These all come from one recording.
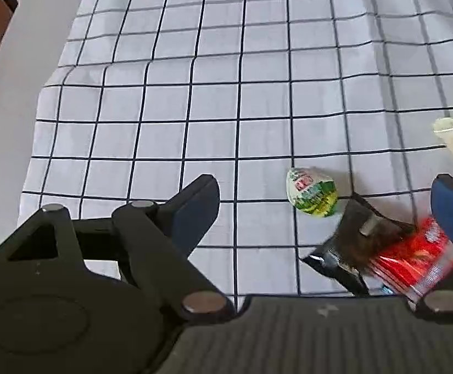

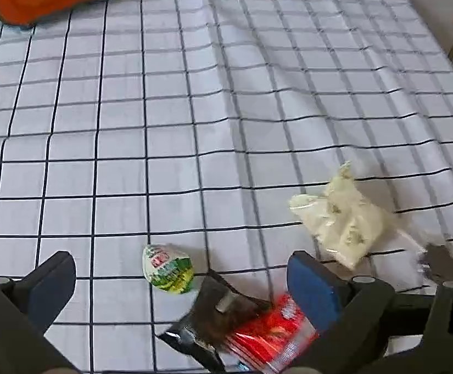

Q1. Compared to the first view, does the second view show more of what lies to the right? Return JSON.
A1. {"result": "yes"}

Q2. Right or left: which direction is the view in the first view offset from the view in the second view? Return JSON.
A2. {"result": "left"}

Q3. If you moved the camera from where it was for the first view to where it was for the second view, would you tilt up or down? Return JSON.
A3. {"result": "up"}

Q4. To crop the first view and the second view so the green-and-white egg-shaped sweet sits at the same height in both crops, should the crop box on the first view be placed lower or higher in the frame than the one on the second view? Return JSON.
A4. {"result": "higher"}

